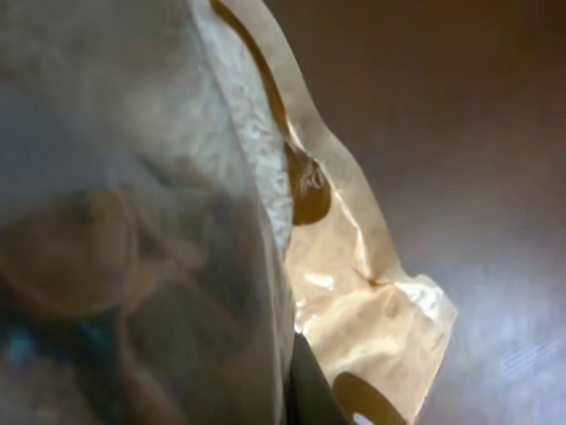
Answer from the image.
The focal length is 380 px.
**Question:** Let me know the depth of the surface at (407, 162). Report lengths in metres.
**Answer:** Looks like 0.205 meters.

**Question:** Let me know the depth of the surface at (460, 322). Report lengths in metres.
**Answer:** Looks like 0.213 meters.

**Question:** Let me know the depth of the surface at (413, 104). Report lengths in metres.
**Answer:** Looks like 0.203 meters.

